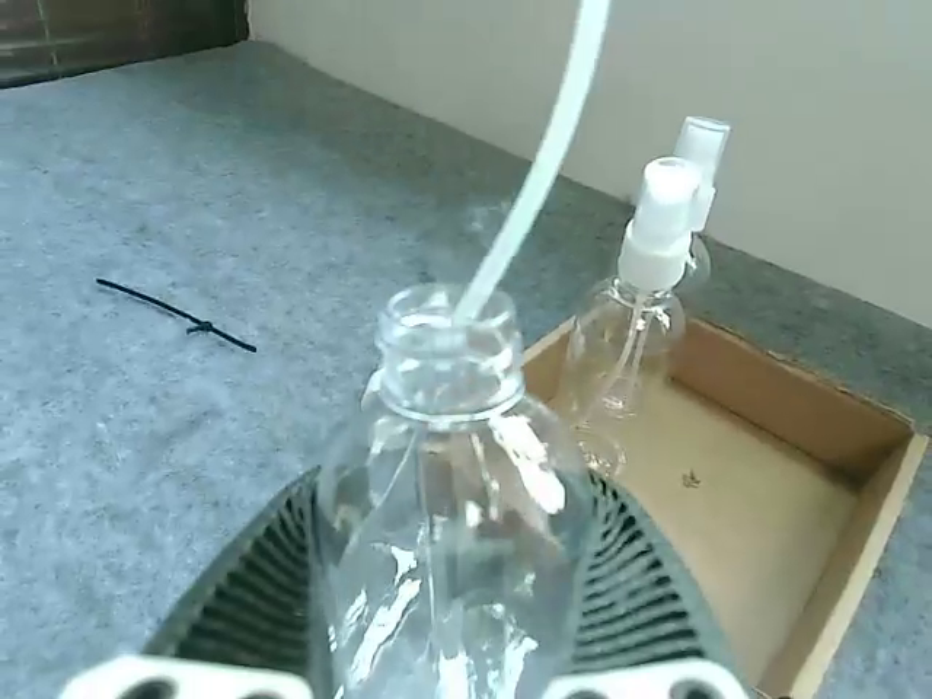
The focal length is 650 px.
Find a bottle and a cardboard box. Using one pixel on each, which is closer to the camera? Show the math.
Bottle: pixel (455, 527), depth ≈ 9.7 cm
Cardboard box: pixel (772, 474), depth ≈ 30.9 cm
Compare the depths: 9.7 < 30.9
Closer: bottle
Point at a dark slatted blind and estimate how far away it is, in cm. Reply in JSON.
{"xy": [53, 40], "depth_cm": 57.2}
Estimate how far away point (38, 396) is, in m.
0.30
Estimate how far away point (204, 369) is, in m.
0.32
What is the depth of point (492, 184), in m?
0.51
